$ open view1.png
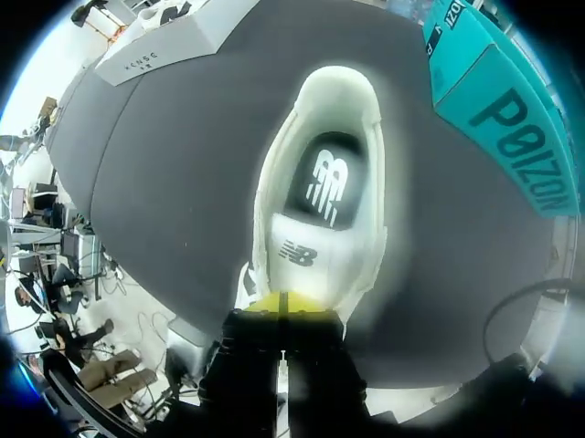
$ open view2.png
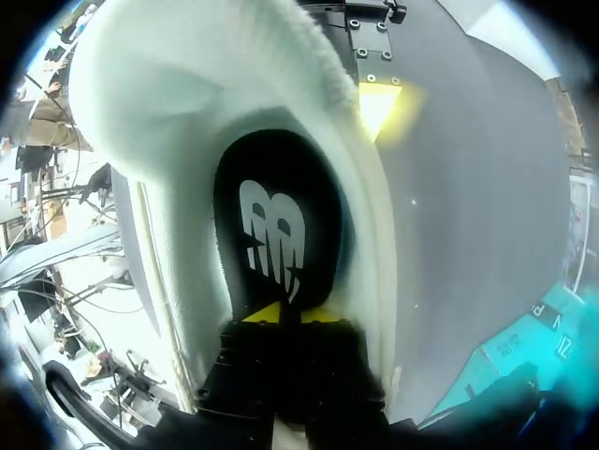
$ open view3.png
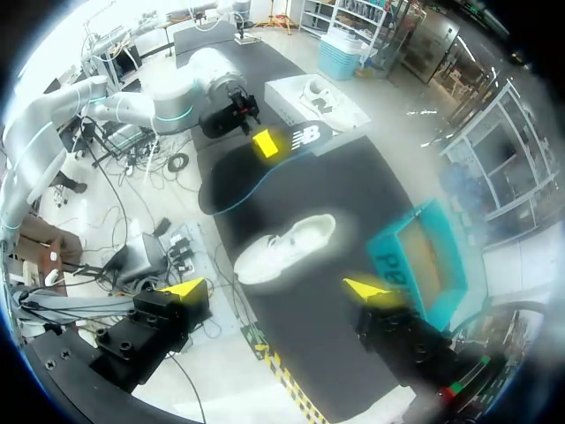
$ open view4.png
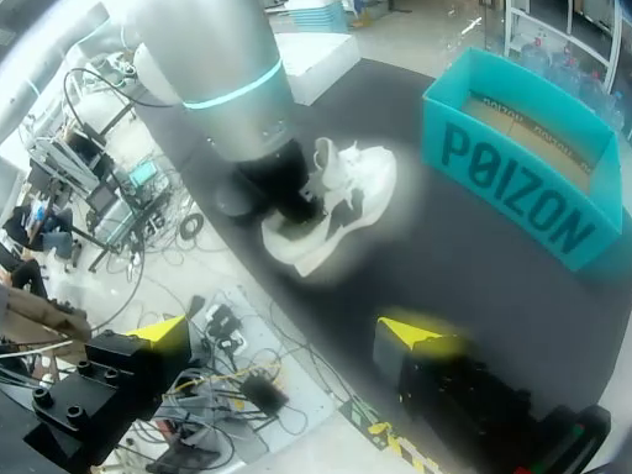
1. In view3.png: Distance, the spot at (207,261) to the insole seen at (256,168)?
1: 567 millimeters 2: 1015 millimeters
2
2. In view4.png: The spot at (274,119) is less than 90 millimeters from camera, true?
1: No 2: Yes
1
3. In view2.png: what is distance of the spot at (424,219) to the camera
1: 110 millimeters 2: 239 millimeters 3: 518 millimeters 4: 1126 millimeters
1
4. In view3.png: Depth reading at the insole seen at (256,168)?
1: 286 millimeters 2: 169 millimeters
1
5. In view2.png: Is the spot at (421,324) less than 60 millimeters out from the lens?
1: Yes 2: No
2
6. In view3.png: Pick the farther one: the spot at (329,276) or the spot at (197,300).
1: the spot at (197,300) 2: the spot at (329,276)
2
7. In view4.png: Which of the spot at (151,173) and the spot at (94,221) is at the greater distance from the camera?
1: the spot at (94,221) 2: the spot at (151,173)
2
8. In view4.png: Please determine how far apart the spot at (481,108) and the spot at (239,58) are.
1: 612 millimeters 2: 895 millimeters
1
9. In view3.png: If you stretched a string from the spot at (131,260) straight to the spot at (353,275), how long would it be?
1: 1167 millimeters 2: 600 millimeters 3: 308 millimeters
1
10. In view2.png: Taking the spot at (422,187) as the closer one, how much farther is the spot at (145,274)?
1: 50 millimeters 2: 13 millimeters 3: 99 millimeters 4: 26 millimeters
1
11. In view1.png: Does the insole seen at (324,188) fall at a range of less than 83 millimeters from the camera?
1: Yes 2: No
2
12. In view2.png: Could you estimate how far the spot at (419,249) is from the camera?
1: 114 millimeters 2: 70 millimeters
1
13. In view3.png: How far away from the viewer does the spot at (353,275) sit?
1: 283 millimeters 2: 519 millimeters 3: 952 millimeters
2
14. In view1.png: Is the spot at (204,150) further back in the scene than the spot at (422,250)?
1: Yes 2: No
1
